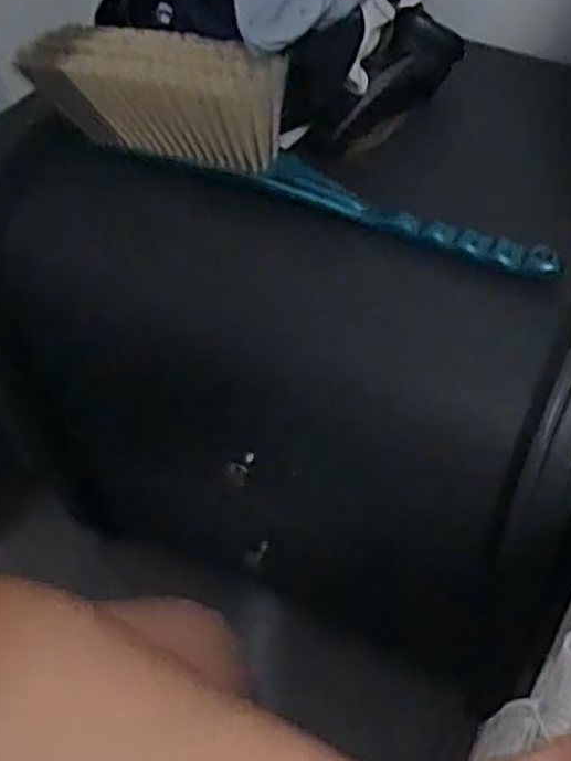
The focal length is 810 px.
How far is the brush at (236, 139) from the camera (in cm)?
54.6
